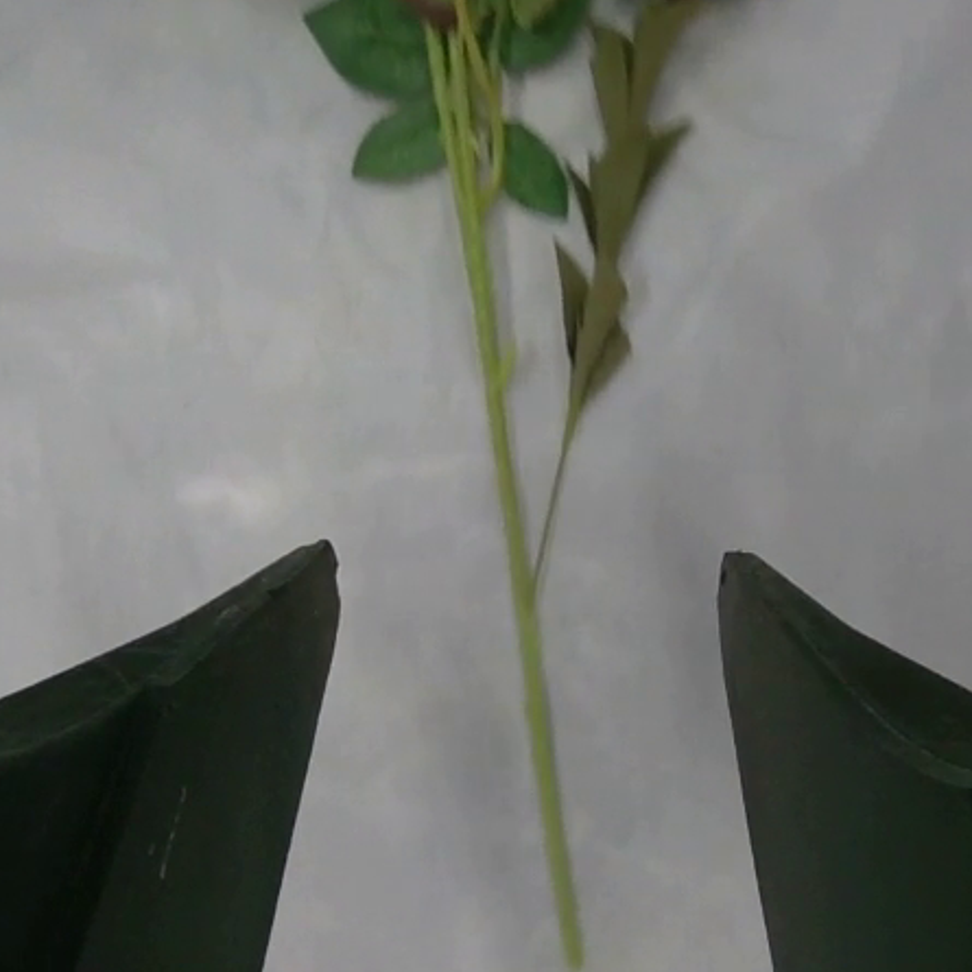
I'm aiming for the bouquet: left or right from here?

left

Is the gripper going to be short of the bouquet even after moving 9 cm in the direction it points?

Yes.

